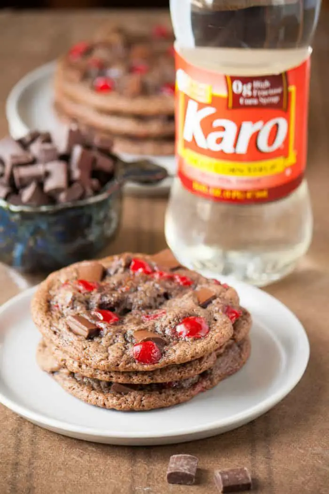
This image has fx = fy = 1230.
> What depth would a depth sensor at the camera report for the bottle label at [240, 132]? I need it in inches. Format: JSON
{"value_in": 23.4}
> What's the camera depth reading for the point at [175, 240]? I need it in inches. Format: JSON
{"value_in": 26.2}
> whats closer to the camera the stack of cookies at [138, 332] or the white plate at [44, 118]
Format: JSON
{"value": "stack of cookies"}
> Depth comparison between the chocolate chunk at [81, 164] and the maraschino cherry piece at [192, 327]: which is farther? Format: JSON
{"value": "chocolate chunk"}
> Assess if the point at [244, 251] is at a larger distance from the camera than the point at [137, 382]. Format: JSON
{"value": true}
